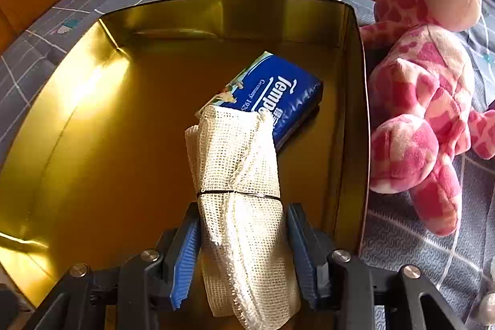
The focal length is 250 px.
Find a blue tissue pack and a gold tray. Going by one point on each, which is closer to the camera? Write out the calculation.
Blue tissue pack: pixel (271, 84), depth ≈ 15.8 cm
Gold tray: pixel (95, 177), depth ≈ 18.2 cm
Compare the depths: 15.8 < 18.2
Closer to the camera: blue tissue pack
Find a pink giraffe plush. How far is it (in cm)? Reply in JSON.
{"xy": [422, 86], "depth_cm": 11.8}
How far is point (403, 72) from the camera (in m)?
0.123
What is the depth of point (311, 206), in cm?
15.0
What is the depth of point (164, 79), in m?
0.220
